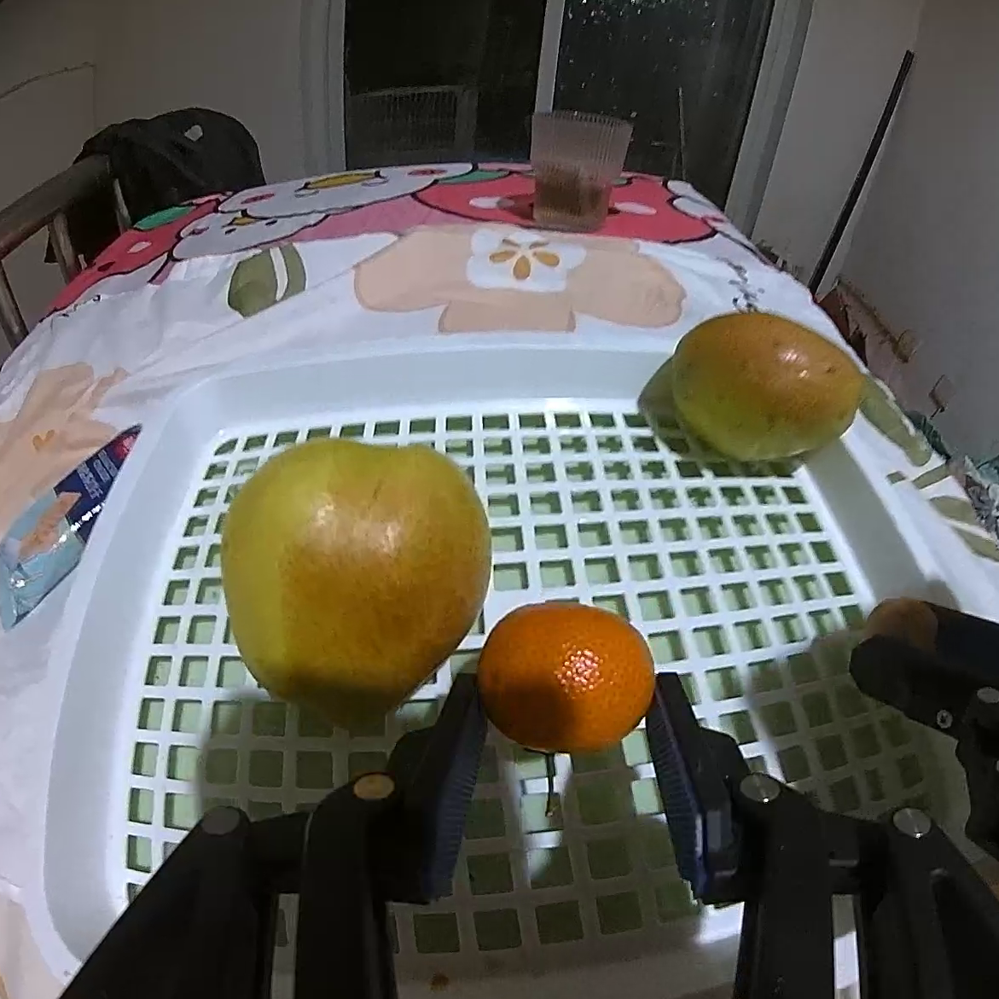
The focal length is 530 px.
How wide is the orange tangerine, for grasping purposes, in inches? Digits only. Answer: 1.5
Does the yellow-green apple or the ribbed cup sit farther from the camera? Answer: ribbed cup
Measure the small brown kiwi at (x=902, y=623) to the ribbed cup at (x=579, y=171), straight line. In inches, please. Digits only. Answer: 16.5
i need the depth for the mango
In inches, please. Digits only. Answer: 6.9
